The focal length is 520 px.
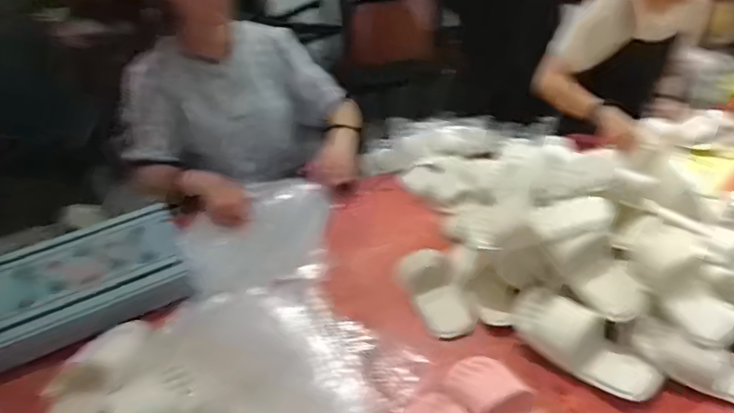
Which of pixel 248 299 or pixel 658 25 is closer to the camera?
pixel 248 299

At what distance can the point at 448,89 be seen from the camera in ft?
6.65

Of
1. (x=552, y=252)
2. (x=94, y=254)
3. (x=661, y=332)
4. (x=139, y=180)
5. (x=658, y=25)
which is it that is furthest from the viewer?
(x=139, y=180)

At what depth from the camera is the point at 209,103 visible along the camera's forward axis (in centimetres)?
108.9

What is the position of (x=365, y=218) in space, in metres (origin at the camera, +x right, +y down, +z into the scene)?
(-0.001, 0.026, 1.121)

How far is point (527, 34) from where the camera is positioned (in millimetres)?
2055

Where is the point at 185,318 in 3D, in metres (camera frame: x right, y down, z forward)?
(-0.312, 0.195, 0.923)

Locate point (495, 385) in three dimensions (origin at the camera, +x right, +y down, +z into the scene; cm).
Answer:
(18.7, 26.0, 73.1)

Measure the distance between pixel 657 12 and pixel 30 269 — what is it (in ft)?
4.95

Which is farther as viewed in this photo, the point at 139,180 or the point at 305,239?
the point at 139,180

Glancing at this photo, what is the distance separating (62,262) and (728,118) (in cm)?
160.1

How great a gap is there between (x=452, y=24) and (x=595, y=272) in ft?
4.61

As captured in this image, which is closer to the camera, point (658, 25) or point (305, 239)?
point (305, 239)

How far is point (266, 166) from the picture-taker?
1463 millimetres

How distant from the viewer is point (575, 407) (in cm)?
71.3

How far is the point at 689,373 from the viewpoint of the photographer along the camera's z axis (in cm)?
68.7

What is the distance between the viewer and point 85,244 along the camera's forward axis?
3.571ft

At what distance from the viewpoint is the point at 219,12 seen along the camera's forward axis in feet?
4.09

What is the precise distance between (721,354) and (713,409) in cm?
7.7

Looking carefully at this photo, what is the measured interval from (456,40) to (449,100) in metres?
0.22

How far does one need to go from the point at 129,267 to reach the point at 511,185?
71.2 cm

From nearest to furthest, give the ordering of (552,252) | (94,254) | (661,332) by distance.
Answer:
(661,332), (552,252), (94,254)

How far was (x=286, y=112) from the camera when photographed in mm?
1461
